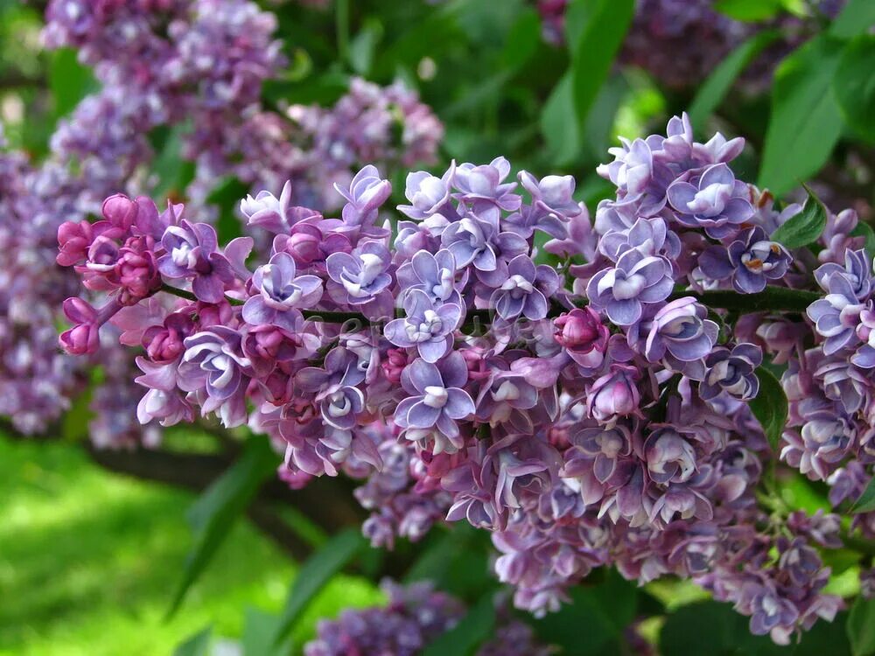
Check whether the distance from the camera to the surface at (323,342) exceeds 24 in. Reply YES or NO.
NO
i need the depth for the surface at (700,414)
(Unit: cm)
around 36.6 cm
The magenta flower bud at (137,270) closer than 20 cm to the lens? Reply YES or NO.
NO
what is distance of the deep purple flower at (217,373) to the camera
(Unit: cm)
around 34.6 cm
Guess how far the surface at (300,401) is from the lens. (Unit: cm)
around 35.5 cm
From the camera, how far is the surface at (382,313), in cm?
around 35.5 cm
